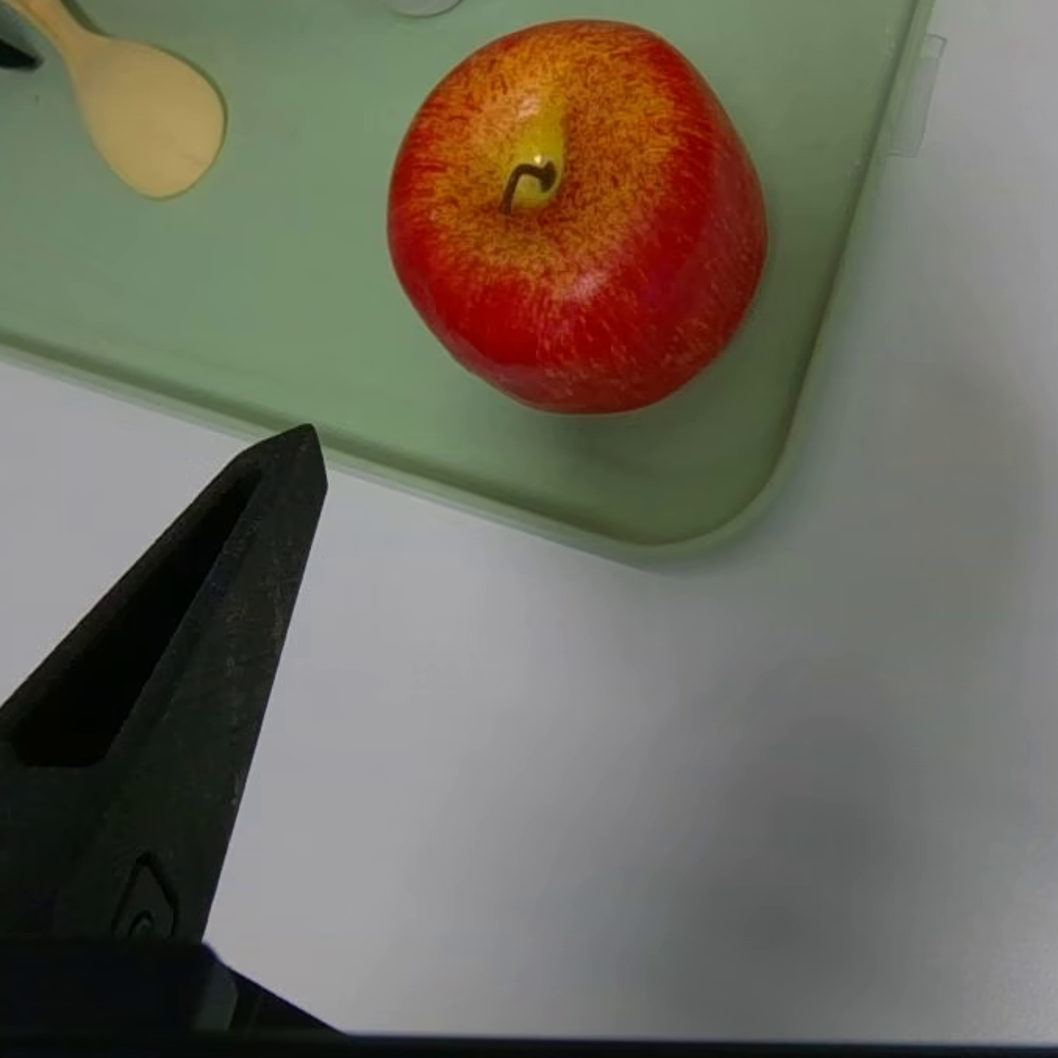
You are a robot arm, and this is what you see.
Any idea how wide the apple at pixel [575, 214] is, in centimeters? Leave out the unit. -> 7.0
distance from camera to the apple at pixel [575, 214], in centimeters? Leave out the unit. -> 18.9
